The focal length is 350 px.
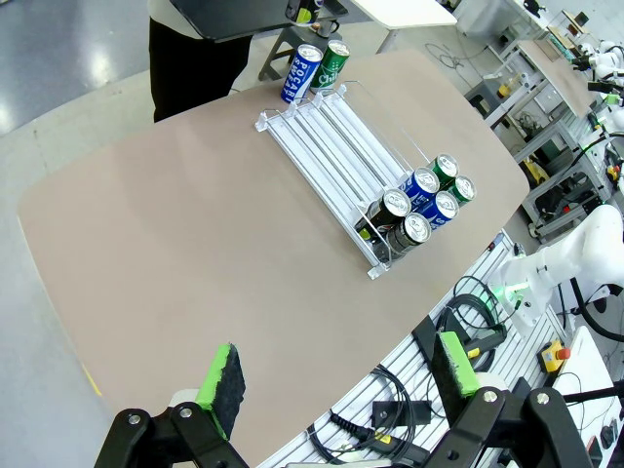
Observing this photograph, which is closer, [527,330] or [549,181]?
[527,330]

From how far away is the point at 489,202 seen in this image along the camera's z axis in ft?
2.784

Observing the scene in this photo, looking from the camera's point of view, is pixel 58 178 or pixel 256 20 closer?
pixel 58 178

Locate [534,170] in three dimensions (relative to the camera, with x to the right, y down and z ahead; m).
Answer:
(1.677, -0.513, 2.256)

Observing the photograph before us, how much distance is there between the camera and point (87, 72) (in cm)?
156.9

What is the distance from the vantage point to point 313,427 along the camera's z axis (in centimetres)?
63.1

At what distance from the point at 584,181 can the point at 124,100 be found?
3064mm

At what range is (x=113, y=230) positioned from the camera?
514mm

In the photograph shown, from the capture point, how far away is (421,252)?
70.4 cm

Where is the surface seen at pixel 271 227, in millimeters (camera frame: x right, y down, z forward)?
(-70, -19, 612)

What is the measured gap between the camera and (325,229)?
0.645 metres

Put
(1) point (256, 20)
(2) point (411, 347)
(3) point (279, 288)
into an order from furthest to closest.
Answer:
1. (2) point (411, 347)
2. (1) point (256, 20)
3. (3) point (279, 288)

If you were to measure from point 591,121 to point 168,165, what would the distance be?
283.9 cm

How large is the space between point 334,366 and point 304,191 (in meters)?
0.321

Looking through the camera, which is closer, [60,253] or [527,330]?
[60,253]

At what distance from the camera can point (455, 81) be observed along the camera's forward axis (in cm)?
270.5

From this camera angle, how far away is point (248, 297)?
55.3 cm

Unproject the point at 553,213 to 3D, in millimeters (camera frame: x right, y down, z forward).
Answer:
(1797, -188, 2197)

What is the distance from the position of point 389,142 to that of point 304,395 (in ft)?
1.885

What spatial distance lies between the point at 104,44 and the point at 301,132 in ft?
6.114

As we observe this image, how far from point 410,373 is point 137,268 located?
62.3cm

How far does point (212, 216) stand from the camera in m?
0.581

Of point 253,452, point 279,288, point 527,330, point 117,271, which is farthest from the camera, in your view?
point 527,330
